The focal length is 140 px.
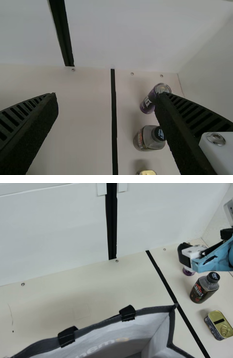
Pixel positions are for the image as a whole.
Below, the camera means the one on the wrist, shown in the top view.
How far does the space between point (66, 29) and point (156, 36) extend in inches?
11.68

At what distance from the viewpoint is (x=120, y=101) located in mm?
570

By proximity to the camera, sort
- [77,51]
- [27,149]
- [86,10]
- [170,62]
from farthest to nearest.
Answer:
[170,62]
[77,51]
[86,10]
[27,149]

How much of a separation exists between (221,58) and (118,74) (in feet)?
1.232

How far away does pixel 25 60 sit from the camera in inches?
22.26

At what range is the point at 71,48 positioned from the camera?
0.520 metres

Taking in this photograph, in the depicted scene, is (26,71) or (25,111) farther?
(26,71)

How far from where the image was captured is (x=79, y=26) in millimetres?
437

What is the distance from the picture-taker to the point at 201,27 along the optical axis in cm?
46.3

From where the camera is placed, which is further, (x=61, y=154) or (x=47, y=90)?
(x=47, y=90)

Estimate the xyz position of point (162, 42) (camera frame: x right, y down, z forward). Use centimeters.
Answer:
(16.5, -16.2, 51.2)

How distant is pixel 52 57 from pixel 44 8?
0.206 m

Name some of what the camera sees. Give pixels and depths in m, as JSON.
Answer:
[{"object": "can", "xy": [147, 104], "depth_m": 0.504}]

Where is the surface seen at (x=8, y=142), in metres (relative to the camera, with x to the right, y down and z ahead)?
(-0.050, 0.025, 0.065)

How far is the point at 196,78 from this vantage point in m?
0.560

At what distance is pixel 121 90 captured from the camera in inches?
23.43

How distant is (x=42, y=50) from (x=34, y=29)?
9.6 centimetres

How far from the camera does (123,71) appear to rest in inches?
25.31
